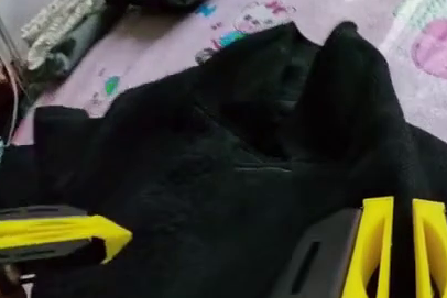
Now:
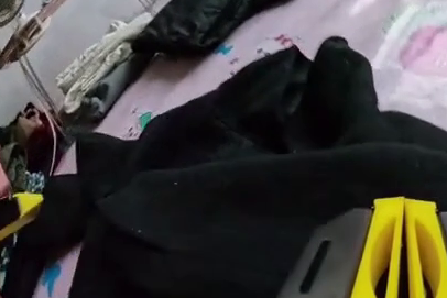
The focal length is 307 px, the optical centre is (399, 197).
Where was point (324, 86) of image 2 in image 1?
[333, 84]
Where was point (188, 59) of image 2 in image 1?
[165, 17]
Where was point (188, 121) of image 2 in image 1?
[162, 103]
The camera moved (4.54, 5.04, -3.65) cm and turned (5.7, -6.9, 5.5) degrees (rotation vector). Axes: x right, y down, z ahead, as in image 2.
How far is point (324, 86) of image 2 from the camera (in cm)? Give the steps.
Same point in image 1: (333, 84)
Lens distortion: too large to triangulate
Depth ≈ 32.2 cm
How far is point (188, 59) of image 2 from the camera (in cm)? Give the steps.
Same point in image 1: (165, 17)
Lens distortion: too large to triangulate
Depth ≈ 59.5 cm
